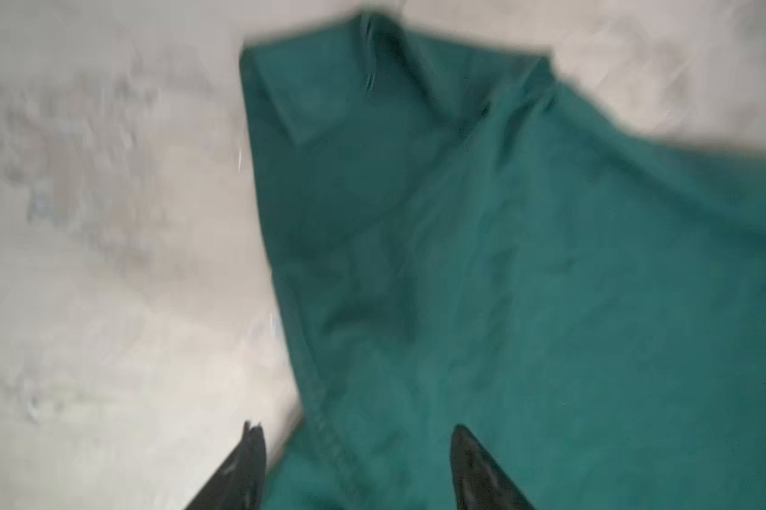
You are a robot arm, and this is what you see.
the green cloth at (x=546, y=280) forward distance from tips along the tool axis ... 4 inches
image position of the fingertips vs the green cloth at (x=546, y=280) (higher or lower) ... lower
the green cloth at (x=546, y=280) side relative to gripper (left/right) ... right
